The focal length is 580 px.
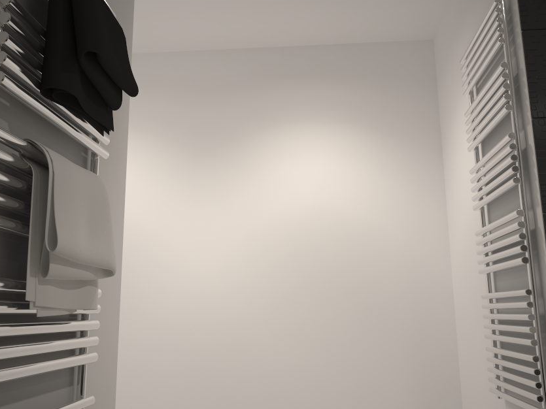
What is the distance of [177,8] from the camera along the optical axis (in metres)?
2.67

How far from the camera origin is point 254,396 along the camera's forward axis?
9.04ft

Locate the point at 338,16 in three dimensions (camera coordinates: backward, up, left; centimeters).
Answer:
(-275, 90, -31)

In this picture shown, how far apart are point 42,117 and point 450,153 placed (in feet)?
6.67

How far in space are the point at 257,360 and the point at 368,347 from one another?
0.53 meters

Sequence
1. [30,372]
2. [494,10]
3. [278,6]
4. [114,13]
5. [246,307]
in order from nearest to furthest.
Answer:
[30,372] < [114,13] < [494,10] < [278,6] < [246,307]

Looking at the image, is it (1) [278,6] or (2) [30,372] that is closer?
(2) [30,372]

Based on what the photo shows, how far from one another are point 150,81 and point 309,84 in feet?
2.81

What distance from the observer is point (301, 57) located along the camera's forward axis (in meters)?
3.04

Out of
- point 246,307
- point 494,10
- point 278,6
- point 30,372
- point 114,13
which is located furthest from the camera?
point 246,307

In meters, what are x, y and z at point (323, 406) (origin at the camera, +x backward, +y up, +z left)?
(-2.72, -0.93, -0.23)

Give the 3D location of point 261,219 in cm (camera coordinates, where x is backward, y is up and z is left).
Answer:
(-290, -8, 6)

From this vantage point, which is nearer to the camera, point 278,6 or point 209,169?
point 278,6

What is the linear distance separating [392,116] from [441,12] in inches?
21.7

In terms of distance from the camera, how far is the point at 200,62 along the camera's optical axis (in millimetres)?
3086

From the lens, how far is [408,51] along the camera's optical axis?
9.85ft

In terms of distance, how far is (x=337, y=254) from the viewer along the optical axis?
9.32ft

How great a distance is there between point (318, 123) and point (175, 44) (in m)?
0.87

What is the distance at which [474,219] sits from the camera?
234cm

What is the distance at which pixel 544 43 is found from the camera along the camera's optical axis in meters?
1.72

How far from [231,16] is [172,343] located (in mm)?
1599

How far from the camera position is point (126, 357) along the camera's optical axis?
9.30ft

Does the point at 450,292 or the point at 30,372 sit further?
the point at 450,292
